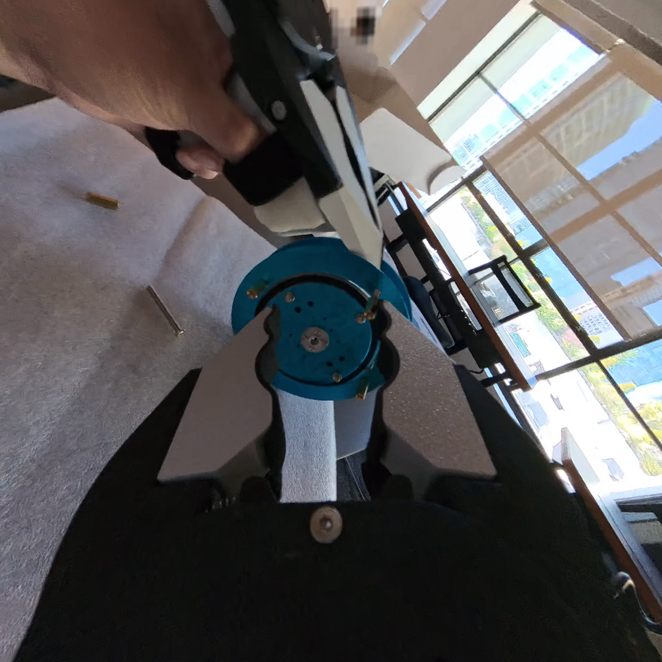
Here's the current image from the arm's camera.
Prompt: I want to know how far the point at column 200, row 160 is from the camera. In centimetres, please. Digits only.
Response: 15.0

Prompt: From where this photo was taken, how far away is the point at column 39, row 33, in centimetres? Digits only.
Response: 10.2

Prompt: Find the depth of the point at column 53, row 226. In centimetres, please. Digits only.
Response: 15.5

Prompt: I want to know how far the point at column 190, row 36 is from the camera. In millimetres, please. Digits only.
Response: 105

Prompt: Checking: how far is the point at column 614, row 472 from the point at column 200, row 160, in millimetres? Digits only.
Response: 3843

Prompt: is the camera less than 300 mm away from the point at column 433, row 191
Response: Nope

